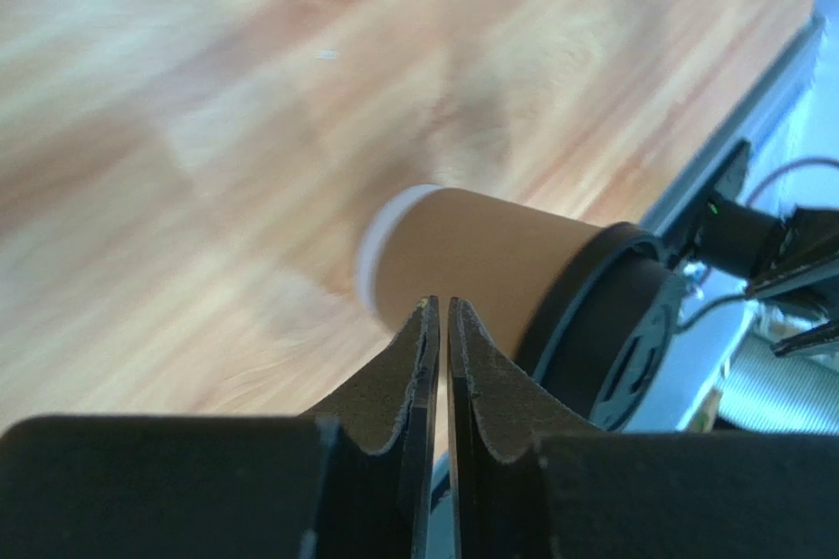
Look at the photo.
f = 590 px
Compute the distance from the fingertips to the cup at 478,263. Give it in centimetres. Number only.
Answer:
4.3
